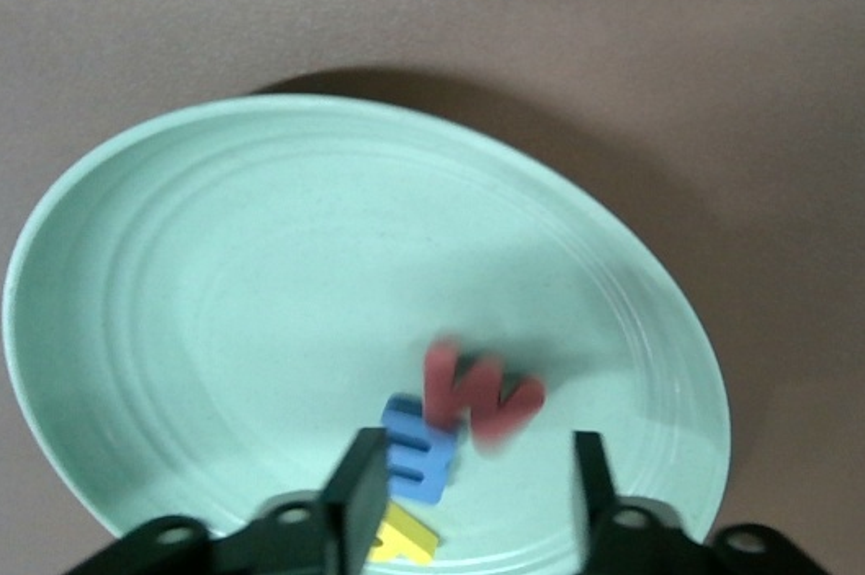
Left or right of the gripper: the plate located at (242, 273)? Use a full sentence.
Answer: To reach the plate located at (242, 273), the hand has to go left.
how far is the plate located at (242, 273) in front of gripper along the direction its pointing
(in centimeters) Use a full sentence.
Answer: Looking down the gripper's axis, the fingertips are behind the plate located at (242, 273) by 1.9 cm.
